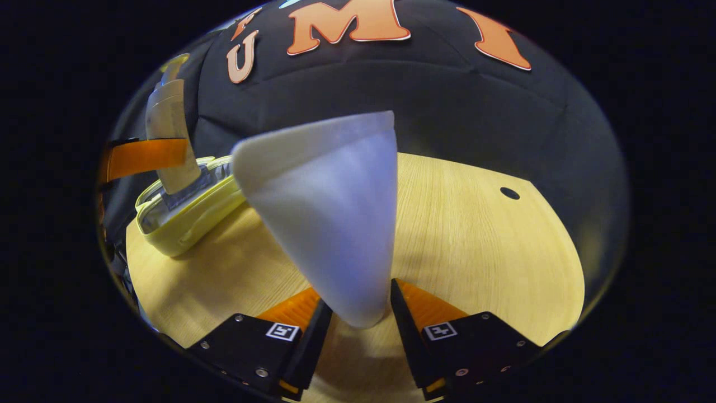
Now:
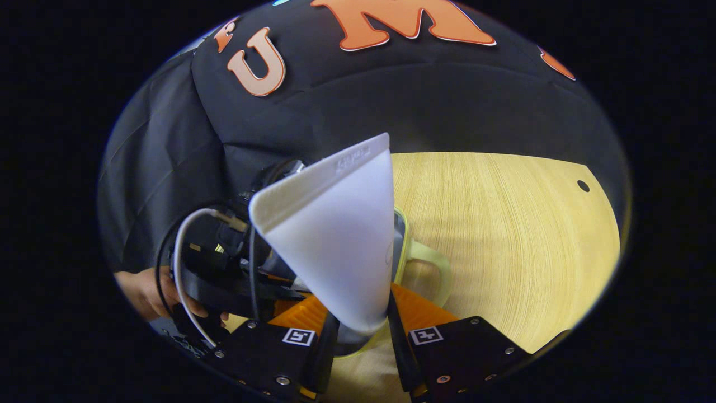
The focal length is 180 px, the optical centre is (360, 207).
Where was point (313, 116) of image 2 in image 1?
[259, 104]
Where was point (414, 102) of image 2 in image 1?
[325, 98]
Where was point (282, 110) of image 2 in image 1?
[243, 96]
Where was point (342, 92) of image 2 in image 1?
[280, 87]
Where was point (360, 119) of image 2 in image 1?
[287, 110]
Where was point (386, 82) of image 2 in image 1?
[309, 81]
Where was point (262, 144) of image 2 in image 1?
[225, 122]
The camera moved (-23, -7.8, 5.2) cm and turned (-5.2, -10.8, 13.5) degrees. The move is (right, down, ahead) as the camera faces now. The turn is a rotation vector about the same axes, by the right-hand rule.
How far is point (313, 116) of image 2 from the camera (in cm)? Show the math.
In image 1: (259, 104)
Lens distortion: too large to triangulate
Depth by eye ≈ 45.8 cm
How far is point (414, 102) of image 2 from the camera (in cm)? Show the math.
In image 1: (325, 98)
Lens distortion: too large to triangulate
Depth by eye ≈ 34.5 cm
